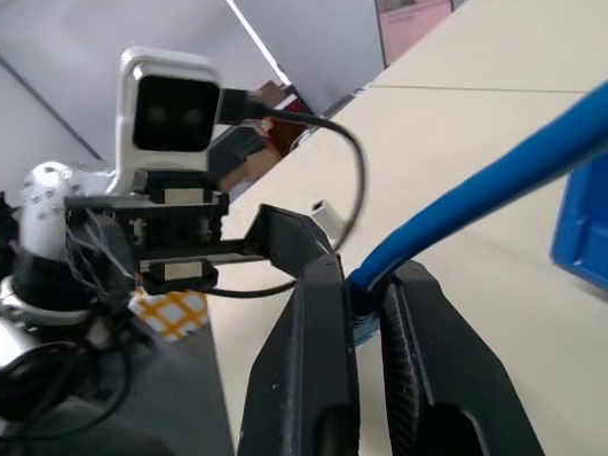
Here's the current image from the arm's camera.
The actual distance between the point at 458,337 and the point at 44,395 is close to 34.9 cm.
The estimated depth of the point at 231,119 from the camera is 24.0 cm.
The straight-line distance between the point at 212,223 and the point at 28,403 is 21.7 cm.
Looking at the point at 267,233 and the point at 458,337, the camera sits closer to the point at 458,337.
The distance of the point at 231,119 from the point at 267,233 is about 6.5 cm.
Measured from the camera, the closer of the point at 44,395 and the point at 212,223 is the point at 212,223.
